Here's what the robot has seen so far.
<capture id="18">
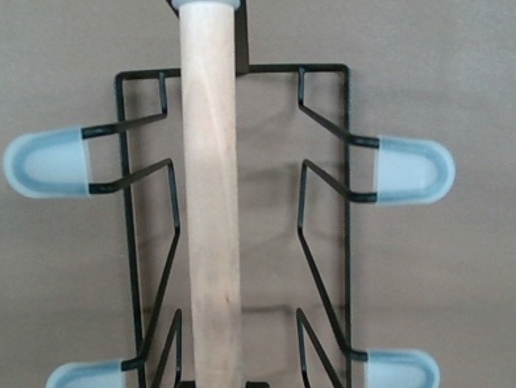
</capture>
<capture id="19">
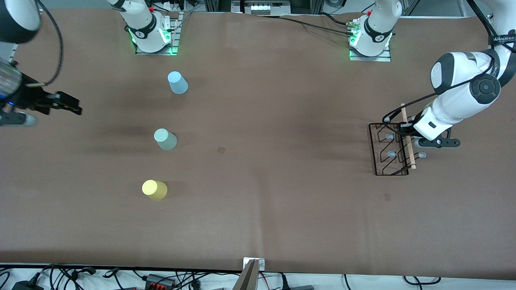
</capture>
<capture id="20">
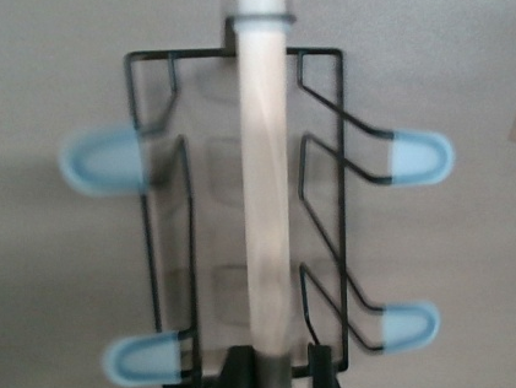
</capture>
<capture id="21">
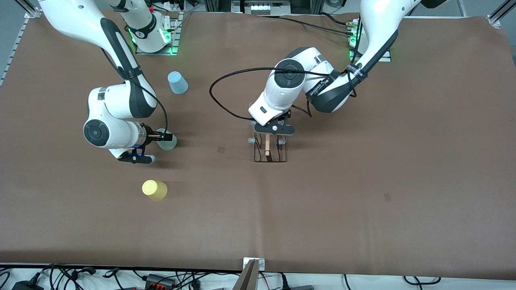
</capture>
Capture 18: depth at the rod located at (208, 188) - 0.131m
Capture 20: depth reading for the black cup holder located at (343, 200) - 0.326m
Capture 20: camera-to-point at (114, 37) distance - 0.300m
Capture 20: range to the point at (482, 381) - 0.363m
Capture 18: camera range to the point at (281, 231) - 0.304m
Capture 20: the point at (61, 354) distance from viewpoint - 0.347m
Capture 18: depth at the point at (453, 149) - 0.297m
